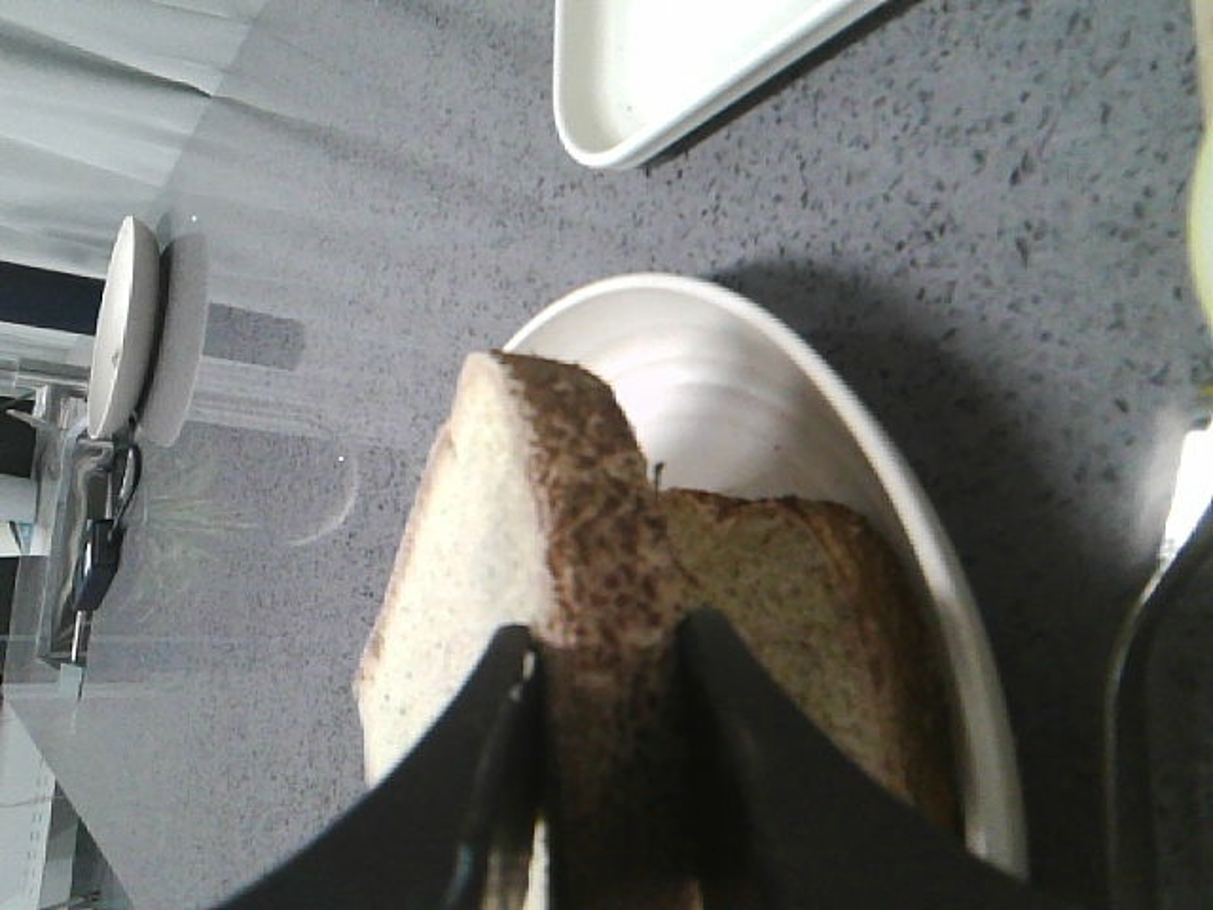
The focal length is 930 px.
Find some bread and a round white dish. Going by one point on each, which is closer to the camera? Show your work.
Bread: pixel (802, 577), depth ≈ 14.8 cm
Round white dish: pixel (133, 279), depth ≈ 86.3 cm
Comparison: 14.8 < 86.3
Answer: bread
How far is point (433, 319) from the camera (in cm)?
33.4
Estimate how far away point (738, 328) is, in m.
0.170
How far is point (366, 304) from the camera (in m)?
0.392
